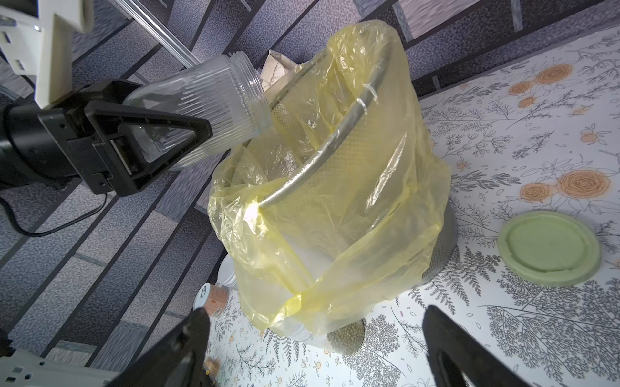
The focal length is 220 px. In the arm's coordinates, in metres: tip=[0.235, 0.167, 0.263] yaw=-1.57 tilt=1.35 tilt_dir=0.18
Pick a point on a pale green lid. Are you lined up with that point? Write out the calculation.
Pale green lid: at (550, 253)
Going straight down, the gripper lands: below the picture
Error right in the picture ≈ 0.135 m
Error up in the picture ≈ 0.101 m
Picture right, in the arm's axes = (cos(yaw), sin(yaw)) = (cos(-1.57), sin(-1.57)) = (0.001, -1.000)
Picture up, in the arm's axes = (-sin(yaw), cos(yaw)) = (1.000, 0.001)
Move = error right × picture right + error up × picture up = 0.135 × (0.001, -1.000) + 0.101 × (1.000, 0.001) = (0.101, -0.135) m
Target = tip + move = (0.235, 0.167) + (0.101, -0.135) = (0.336, 0.032) m
Length of the move = √(0.101² + (-0.135)²) = 0.169 m
Lined up (within 0.02 m)? 0.169 ≥ 0.02, so no
